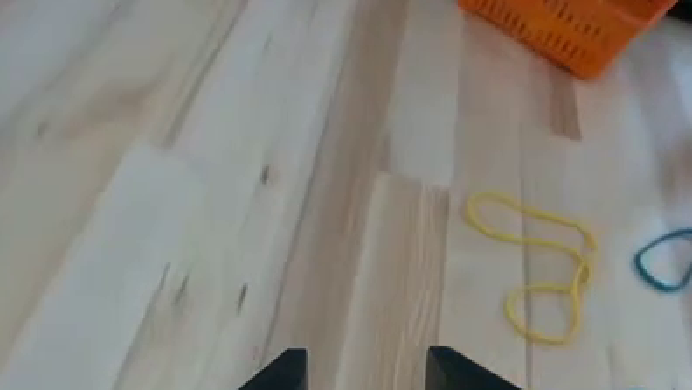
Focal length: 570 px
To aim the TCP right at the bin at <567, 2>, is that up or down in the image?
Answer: up
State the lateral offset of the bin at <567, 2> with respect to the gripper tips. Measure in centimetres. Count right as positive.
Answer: 15.9
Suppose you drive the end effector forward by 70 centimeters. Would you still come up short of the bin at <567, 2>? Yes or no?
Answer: no
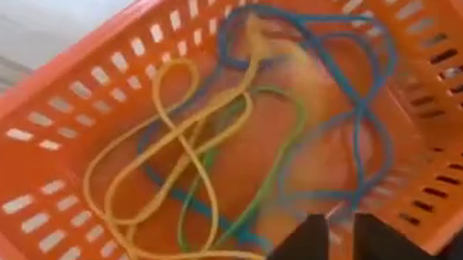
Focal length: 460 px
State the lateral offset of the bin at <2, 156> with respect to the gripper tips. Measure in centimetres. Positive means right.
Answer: -9.4
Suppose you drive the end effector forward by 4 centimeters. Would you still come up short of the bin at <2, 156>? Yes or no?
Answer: no
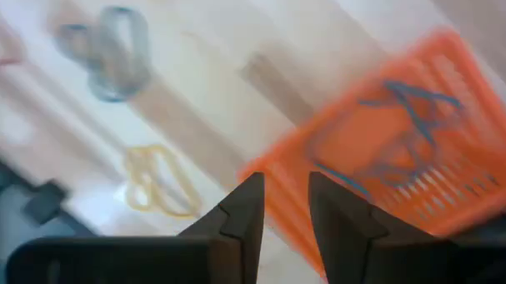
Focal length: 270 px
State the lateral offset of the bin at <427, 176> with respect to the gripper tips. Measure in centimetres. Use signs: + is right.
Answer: 12.4
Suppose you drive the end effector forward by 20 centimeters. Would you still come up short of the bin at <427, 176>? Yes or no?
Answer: no
